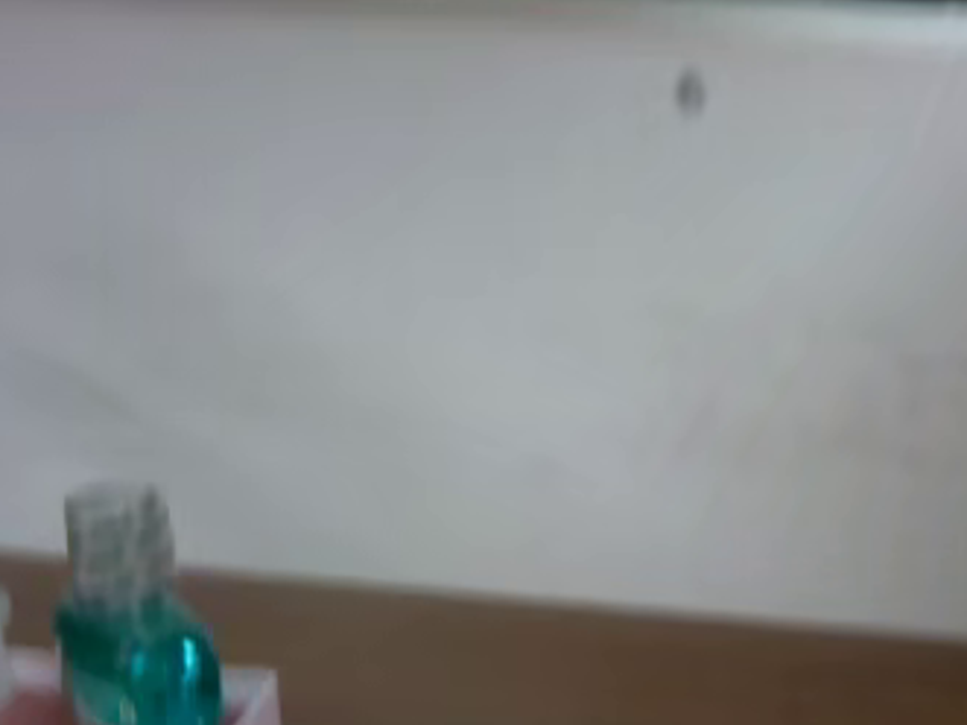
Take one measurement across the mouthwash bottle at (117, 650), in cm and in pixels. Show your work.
Actual size ≈ 4.9 cm
Edge pixels: (65, 661), (206, 632)
Apparent size = √((206 - 65)² + (661 - 632)²) = 144 px
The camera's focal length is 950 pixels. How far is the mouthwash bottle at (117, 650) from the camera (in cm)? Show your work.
Depth = focal length · actual size / apparent size = 950 · 4.9 / 144 = 32.3 cm
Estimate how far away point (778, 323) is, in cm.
58.8
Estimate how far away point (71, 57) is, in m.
0.568
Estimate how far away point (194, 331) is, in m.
0.621
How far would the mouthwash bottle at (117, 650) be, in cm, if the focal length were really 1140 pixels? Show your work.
Depth = focal length · actual size / apparent size = 1140 · 4.9 / 144 = 38.8 cm
